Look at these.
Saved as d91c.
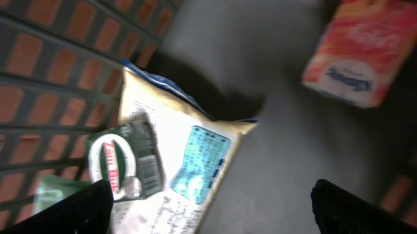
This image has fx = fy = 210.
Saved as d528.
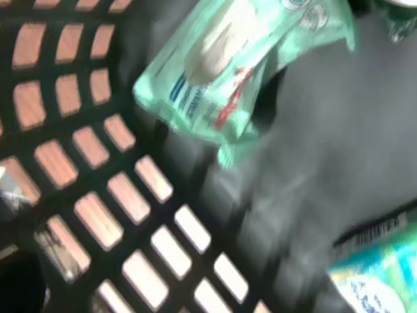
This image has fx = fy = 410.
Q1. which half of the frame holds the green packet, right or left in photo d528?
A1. Right

